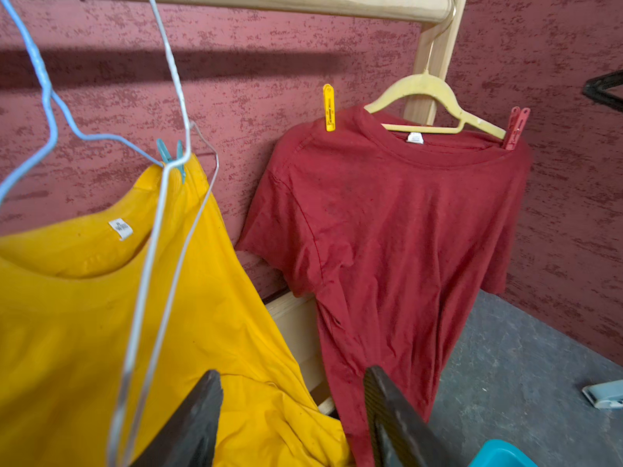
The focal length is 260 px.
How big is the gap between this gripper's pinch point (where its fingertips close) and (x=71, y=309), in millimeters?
154

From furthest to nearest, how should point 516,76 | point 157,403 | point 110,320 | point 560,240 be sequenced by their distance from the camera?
point 560,240
point 516,76
point 157,403
point 110,320

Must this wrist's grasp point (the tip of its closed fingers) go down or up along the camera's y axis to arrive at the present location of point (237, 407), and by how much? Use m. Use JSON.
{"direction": "down", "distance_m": 0.198}

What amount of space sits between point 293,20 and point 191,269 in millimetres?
380

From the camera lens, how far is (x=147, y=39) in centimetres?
29.2

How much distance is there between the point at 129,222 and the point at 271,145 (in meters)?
0.307

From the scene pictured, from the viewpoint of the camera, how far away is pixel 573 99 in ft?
1.786

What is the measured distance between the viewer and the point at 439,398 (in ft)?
1.699

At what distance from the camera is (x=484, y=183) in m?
0.445

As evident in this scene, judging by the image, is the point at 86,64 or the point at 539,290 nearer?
the point at 86,64

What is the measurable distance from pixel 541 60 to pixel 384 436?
75.0cm

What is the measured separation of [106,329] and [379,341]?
17.26 inches

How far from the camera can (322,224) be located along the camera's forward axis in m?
0.442

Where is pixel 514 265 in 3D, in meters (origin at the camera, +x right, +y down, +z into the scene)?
(0.522, 0.077, 0.721)

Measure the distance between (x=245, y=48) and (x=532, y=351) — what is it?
0.793 meters

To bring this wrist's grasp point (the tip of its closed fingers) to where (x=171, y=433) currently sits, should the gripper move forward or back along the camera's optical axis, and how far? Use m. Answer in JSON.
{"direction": "back", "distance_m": 0.032}

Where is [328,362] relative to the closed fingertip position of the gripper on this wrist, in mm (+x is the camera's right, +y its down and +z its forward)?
(33, 156, 357)

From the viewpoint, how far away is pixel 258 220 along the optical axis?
466 millimetres

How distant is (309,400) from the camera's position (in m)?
0.418

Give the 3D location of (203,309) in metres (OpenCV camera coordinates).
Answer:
(-0.156, 0.102, 0.365)

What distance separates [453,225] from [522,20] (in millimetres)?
434

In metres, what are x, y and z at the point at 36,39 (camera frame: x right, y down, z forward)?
(-0.270, -0.178, 0.236)

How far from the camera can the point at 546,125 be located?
1.926 ft

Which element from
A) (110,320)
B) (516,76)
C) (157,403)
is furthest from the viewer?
(516,76)

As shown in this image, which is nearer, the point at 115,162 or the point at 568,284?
the point at 115,162

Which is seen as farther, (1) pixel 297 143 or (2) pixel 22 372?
(1) pixel 297 143

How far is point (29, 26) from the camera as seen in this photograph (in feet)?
0.753
